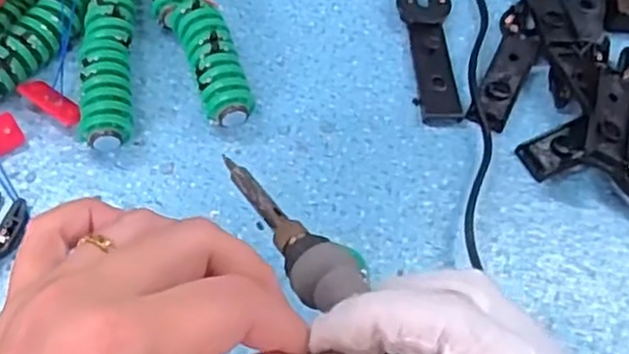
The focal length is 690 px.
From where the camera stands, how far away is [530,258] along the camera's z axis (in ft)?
1.127

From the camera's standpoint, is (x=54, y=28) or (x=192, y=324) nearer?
(x=192, y=324)

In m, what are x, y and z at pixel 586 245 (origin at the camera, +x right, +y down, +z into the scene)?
(0.127, 0.032, 0.351)

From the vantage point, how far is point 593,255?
13.77 inches

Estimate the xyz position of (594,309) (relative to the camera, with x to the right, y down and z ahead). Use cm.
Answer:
(12.4, 5.9, 33.6)

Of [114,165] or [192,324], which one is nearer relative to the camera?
[192,324]

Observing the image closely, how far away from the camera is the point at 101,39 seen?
0.349 m

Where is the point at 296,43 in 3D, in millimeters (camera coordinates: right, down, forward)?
(-10, -75, 390)

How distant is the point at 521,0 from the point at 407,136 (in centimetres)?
11.7

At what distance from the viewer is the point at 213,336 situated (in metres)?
0.182

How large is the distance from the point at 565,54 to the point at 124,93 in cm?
23.1

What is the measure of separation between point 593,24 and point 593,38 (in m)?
0.017

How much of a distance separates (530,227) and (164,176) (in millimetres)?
179

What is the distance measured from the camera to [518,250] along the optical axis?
13.59 inches

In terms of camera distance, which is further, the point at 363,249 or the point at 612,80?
the point at 612,80

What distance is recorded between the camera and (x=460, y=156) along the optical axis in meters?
0.366

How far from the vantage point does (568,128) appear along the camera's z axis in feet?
1.247

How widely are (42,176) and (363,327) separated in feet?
0.665

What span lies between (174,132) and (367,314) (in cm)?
18.6

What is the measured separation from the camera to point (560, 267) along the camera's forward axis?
0.344 meters

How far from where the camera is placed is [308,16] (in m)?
0.401

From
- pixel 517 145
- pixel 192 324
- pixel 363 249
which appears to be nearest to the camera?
pixel 192 324

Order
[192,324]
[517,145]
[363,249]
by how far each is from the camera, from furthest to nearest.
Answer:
[517,145]
[363,249]
[192,324]
